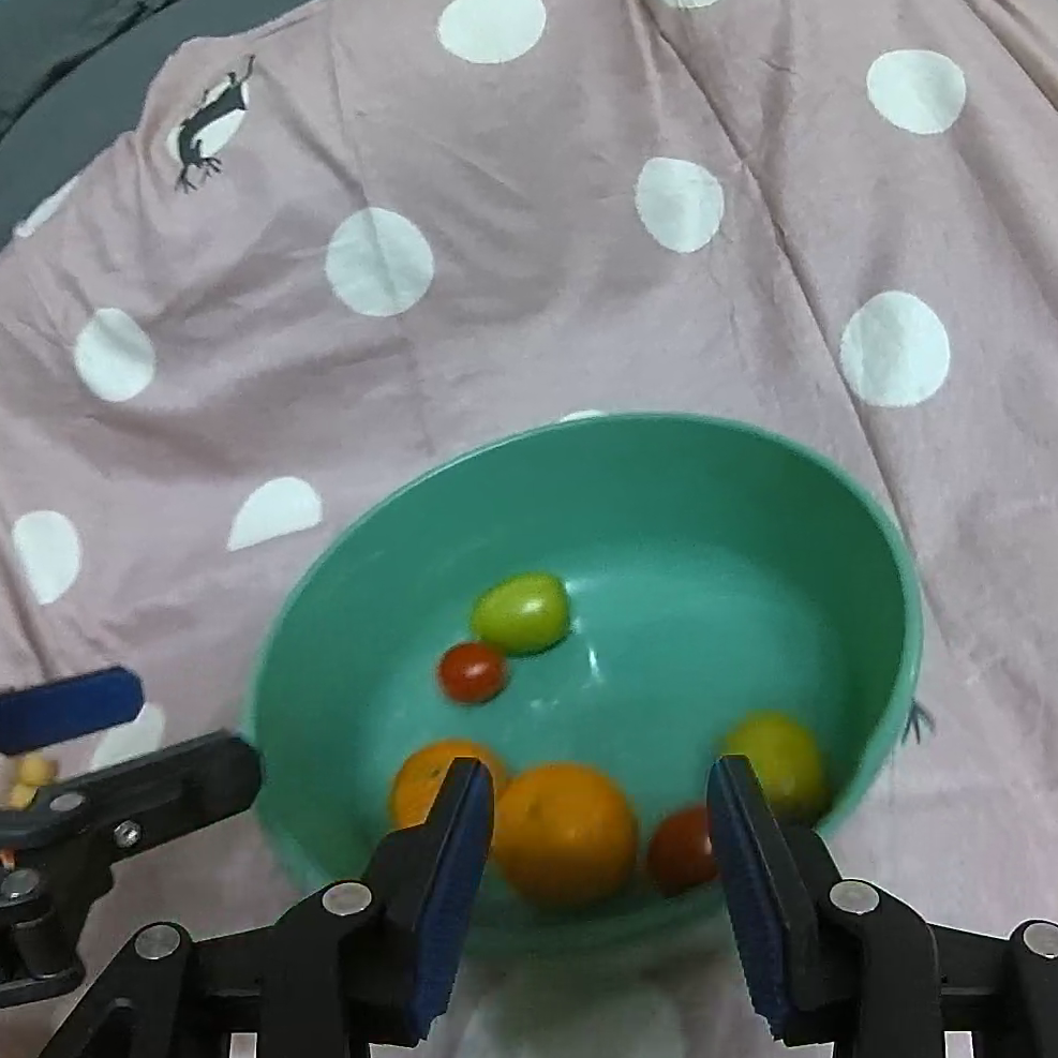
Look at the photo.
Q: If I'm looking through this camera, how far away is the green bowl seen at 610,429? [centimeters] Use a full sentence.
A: The z-distance from the camera to the green bowl seen at 610,429 is 25.6 cm.
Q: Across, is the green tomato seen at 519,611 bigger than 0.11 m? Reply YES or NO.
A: NO
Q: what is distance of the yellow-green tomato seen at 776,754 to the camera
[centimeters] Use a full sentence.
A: The camera is separated from the yellow-green tomato seen at 776,754 by 18.8 cm.
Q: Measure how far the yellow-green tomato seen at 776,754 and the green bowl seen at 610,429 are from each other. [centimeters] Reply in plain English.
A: Straight-line distance, the yellow-green tomato seen at 776,754 to the green bowl seen at 610,429: 14.1 cm.
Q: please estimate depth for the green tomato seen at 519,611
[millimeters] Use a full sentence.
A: From where the picture was taken, the green tomato seen at 519,611 is about 268 mm away.
